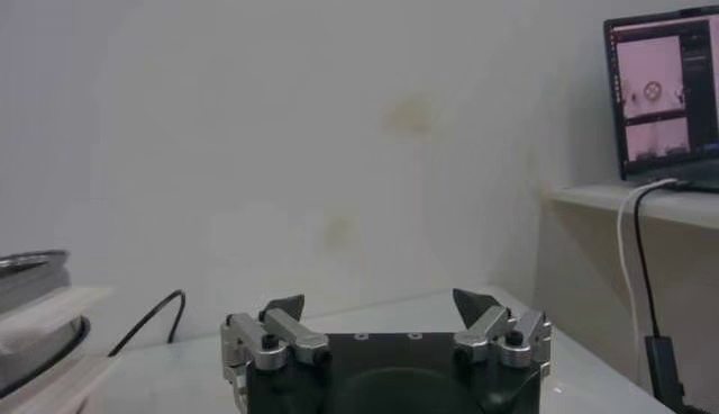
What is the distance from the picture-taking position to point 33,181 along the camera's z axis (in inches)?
23.19

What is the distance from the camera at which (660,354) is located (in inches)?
17.38

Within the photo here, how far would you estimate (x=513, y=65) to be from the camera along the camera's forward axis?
0.65 meters

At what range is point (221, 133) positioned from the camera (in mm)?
606

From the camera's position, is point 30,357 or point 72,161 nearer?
point 30,357

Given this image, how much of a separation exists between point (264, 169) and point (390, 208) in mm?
227

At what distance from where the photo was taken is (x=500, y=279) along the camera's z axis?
0.70 metres

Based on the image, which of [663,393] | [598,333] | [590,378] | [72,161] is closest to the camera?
[590,378]

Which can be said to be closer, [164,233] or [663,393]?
[663,393]

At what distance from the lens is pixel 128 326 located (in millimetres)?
634

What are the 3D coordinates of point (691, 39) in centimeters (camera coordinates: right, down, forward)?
(52.4, -27.7, 58.5)

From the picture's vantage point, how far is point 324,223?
2.122 ft

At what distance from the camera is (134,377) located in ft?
1.77

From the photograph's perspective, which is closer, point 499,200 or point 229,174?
point 229,174

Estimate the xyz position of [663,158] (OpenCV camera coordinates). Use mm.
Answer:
(488, -91, 594)

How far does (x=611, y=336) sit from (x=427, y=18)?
0.71 meters

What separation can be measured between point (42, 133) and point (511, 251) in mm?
820

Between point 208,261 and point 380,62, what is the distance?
0.45 metres

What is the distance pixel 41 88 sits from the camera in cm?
56.6

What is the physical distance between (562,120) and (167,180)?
2.302ft

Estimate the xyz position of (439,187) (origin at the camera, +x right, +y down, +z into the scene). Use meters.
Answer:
(0.139, -0.048, 0.664)

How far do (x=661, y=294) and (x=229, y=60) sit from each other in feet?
2.97

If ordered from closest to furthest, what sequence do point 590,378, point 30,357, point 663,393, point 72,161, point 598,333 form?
point 30,357 → point 590,378 → point 663,393 → point 72,161 → point 598,333
